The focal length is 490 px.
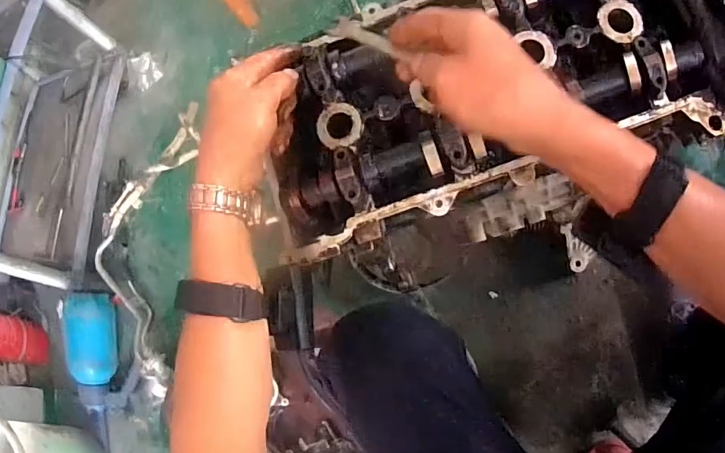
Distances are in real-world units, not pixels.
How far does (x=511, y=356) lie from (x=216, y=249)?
2.091 feet

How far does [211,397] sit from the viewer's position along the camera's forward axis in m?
0.317

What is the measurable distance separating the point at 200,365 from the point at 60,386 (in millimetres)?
930

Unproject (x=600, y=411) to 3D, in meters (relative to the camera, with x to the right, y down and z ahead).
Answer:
(0.403, 0.319, 0.726)

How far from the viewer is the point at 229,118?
34.6 cm

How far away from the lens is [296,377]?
95.2 centimetres

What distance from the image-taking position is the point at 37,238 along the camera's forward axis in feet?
3.587

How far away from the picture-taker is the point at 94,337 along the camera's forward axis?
102.0 centimetres

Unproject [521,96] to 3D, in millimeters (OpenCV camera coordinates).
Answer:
(85, -68, 246)

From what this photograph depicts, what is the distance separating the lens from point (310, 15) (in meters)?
1.145

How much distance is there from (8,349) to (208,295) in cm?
99.4

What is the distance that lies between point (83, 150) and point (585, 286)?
1.198 m

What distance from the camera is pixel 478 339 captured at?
84.8 cm

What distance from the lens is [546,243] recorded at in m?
0.835

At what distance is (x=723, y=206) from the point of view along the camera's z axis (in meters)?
0.219

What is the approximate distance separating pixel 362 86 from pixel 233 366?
0.846 ft

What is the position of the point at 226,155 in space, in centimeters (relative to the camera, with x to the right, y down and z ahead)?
(-9.9, -5.1, 34.5)

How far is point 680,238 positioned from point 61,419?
48.05 inches
